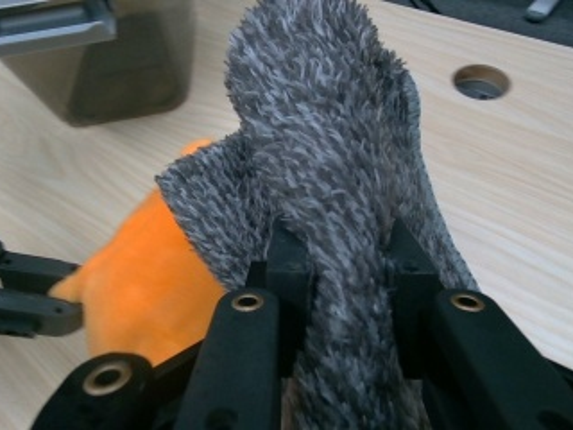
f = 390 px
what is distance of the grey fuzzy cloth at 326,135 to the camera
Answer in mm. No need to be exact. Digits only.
83
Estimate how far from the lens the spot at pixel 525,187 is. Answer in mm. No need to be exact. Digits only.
275
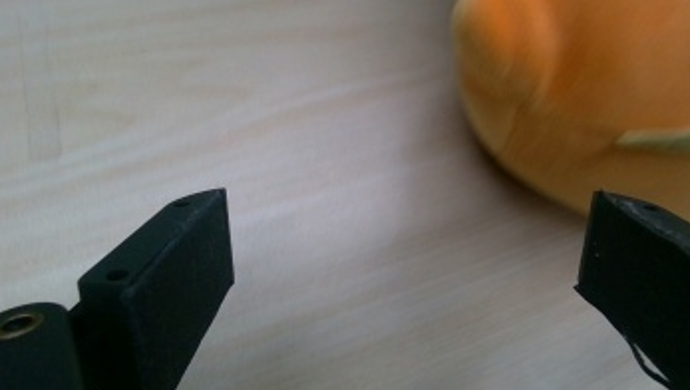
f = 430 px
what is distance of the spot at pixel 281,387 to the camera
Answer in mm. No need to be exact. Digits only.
115
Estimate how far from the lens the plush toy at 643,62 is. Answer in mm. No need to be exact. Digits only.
93
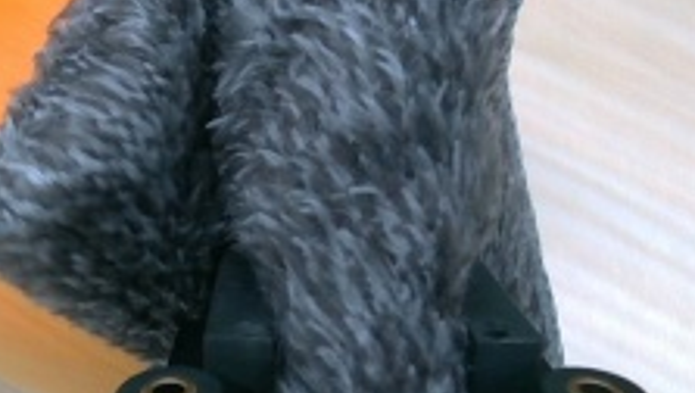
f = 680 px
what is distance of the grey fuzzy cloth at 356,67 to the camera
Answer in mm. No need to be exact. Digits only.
78
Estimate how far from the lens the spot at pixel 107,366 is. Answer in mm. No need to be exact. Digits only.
104
